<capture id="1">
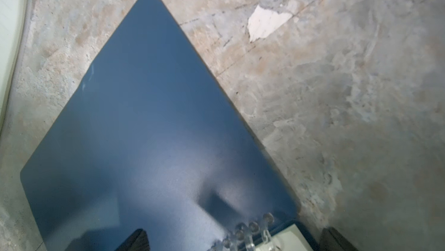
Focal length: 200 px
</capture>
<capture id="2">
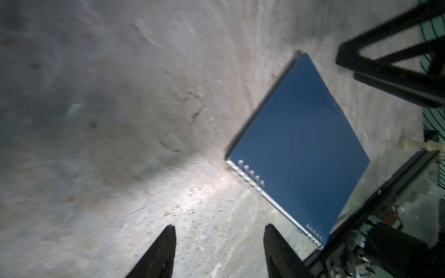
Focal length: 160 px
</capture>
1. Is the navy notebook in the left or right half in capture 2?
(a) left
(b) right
(b)
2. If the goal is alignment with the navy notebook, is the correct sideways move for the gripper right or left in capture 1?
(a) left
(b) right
(a)
